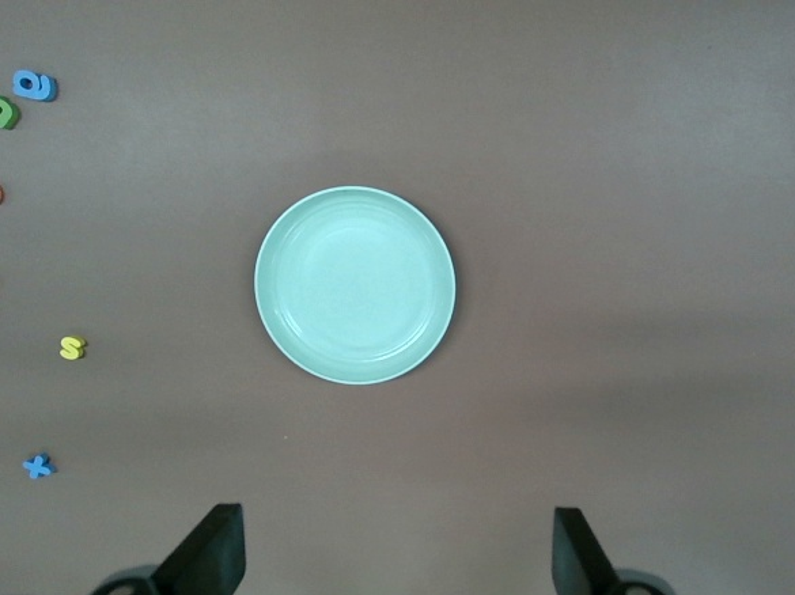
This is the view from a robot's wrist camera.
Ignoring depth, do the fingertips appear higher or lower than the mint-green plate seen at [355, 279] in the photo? lower
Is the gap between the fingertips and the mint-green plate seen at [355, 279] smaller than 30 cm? nope
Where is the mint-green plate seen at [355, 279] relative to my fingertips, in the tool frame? left 7.1 cm, then up 6.6 cm, then forward 38.7 cm
